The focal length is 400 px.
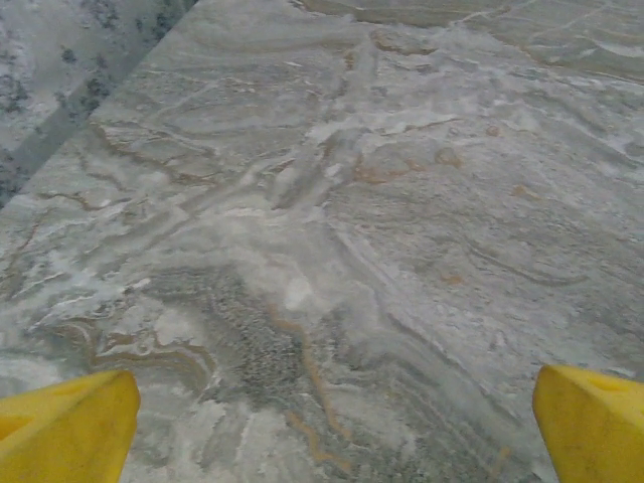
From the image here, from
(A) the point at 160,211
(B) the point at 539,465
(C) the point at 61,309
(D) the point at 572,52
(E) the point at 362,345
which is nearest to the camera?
(B) the point at 539,465

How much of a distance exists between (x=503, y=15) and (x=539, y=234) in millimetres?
208

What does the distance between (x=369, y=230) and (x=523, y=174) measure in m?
0.086

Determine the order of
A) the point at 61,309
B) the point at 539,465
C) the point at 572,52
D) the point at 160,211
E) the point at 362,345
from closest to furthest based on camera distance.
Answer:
the point at 539,465, the point at 362,345, the point at 61,309, the point at 160,211, the point at 572,52

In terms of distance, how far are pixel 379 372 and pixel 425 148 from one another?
0.415 ft

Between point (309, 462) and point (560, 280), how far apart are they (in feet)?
0.403

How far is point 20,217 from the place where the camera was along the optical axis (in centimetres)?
21.4

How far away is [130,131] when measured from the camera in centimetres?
25.1

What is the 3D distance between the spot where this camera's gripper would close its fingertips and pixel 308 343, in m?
0.065

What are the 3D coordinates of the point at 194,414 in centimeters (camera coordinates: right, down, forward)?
(-4.9, 6.4, 14.5)

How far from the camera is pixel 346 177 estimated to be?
0.209 metres

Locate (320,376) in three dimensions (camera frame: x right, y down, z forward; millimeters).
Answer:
(-2, 51, 149)

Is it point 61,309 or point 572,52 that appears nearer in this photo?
point 61,309

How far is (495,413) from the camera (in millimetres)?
136

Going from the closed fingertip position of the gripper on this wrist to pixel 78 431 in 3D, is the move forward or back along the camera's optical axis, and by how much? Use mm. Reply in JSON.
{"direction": "back", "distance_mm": 20}

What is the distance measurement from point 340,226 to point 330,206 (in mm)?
14

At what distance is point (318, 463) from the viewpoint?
0.433 feet

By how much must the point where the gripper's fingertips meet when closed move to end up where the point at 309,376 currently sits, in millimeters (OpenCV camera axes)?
(-8, 16, 56)

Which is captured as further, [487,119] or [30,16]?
[30,16]

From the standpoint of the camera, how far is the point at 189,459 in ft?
0.447

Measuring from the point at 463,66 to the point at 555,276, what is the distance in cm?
16.1

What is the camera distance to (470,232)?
7.13 inches

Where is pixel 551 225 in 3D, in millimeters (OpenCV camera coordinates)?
(103, -7, 179)

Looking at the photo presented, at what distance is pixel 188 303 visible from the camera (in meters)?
0.173

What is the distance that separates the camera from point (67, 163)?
0.782 feet

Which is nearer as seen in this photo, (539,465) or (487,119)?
(539,465)

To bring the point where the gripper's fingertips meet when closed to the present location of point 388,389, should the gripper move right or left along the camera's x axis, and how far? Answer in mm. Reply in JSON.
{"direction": "right", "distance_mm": 21}
